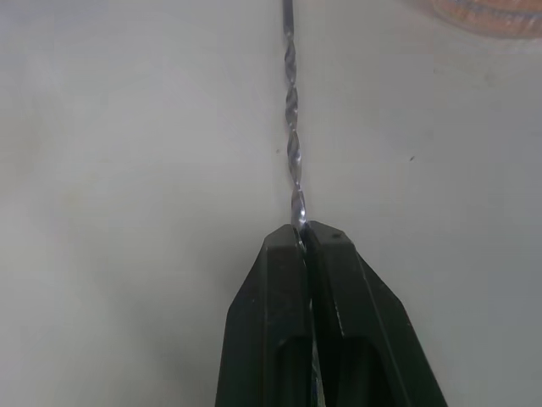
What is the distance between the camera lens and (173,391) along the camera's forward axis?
0.082 meters

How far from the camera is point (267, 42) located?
135mm

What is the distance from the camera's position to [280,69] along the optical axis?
0.419 feet

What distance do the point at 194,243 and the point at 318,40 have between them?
0.302 feet

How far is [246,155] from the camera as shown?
0.115m

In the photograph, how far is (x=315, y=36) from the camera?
13.3cm

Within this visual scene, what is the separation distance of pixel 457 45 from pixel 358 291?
108 mm

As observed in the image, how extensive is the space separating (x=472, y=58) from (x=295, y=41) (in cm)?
6.5

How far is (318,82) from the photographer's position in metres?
0.122

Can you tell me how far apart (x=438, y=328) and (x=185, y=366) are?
6.3 cm

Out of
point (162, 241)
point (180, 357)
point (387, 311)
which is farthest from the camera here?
point (162, 241)

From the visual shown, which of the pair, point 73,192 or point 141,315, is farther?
point 73,192

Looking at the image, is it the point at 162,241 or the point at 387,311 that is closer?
the point at 387,311

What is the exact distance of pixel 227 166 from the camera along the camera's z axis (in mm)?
114

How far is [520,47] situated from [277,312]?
0.128m

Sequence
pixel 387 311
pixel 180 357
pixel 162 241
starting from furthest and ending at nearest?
pixel 162 241
pixel 180 357
pixel 387 311

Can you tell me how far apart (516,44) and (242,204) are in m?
0.113

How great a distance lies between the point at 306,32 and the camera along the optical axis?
134mm

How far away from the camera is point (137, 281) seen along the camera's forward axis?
103 millimetres

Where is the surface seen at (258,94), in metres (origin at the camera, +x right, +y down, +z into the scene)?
(-0.005, -0.041, 0.124)

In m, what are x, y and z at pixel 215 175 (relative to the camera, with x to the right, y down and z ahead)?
(-0.019, -0.010, 0.114)

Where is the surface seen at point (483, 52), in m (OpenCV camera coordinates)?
(0.076, -0.054, 0.119)

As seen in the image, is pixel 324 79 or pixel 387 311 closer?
pixel 387 311
